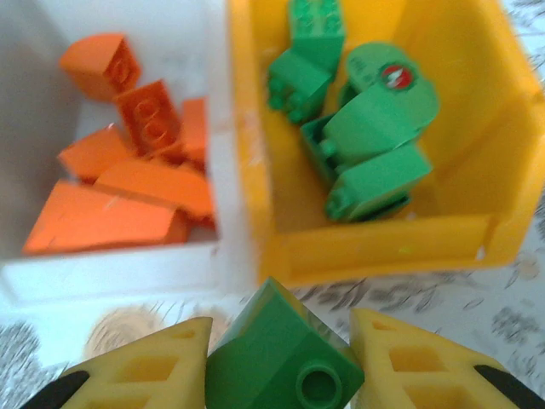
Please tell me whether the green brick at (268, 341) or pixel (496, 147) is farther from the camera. Pixel (496, 147)
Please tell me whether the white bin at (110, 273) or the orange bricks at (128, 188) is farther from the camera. The orange bricks
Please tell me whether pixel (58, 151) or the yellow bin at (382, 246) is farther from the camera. Pixel (58, 151)
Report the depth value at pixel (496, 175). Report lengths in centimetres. 14.6 cm
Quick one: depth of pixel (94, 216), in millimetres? 158 mm
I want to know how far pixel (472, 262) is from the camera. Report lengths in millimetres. 151 mm
